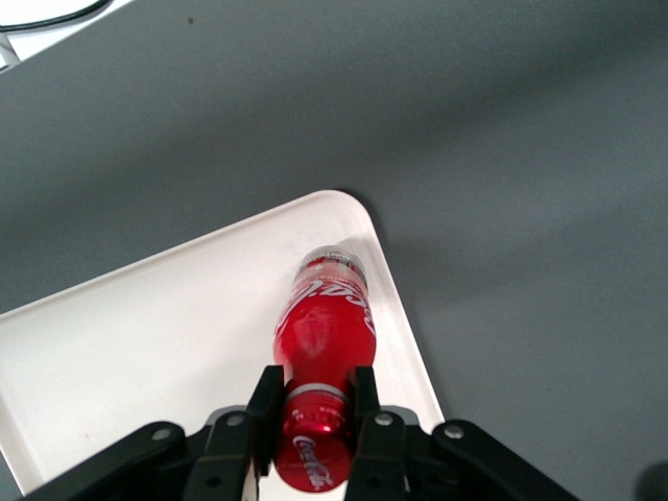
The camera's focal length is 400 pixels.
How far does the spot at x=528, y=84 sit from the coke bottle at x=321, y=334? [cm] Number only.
26.0

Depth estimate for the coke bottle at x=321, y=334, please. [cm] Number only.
16.7

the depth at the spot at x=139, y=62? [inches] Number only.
12.4

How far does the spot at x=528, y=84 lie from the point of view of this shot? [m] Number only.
0.303

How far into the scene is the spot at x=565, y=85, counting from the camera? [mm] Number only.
302

